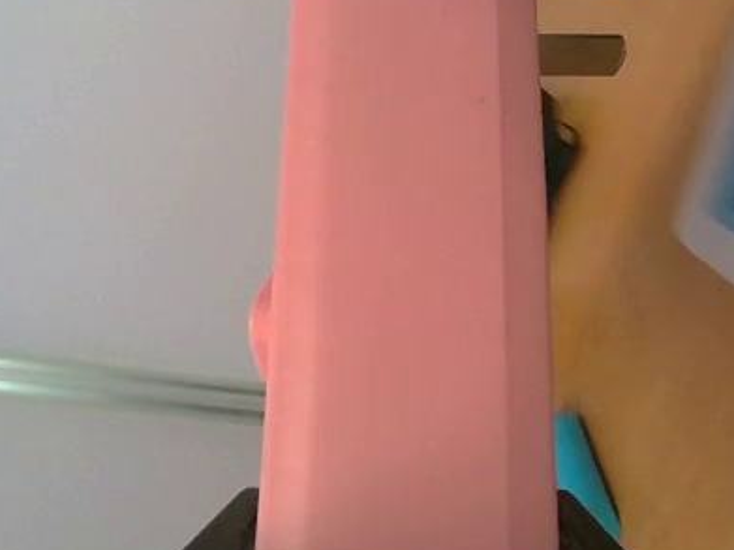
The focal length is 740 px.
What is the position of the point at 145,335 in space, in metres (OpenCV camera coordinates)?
(-0.197, 0.054, 0.666)

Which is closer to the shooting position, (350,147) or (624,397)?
(350,147)

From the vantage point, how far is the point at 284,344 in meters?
0.07

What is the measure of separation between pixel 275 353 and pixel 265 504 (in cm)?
1.4

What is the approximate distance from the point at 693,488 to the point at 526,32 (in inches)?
7.15

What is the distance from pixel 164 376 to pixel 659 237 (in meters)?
0.54

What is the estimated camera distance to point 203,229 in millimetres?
611

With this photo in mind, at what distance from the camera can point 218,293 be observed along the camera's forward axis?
647 millimetres

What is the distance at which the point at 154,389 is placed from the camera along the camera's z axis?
69.4 centimetres

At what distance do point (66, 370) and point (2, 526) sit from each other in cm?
15.4

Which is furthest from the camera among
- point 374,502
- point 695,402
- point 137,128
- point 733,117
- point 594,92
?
point 137,128

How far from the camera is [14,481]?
59.9 cm

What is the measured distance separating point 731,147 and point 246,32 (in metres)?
0.42

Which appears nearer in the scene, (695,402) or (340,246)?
(340,246)

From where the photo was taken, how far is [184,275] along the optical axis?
0.64 m

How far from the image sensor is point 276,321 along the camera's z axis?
0.243 ft

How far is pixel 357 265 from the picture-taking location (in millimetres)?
74

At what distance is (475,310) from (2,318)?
0.66 m

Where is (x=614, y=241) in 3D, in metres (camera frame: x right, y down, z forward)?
(0.099, -0.013, 0.289)

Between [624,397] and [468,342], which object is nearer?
[468,342]

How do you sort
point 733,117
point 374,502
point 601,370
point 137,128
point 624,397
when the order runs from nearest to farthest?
point 374,502, point 733,117, point 624,397, point 601,370, point 137,128

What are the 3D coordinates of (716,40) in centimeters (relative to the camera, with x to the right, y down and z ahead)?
(11.5, -7.7, 23.5)

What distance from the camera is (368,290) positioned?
0.07 metres
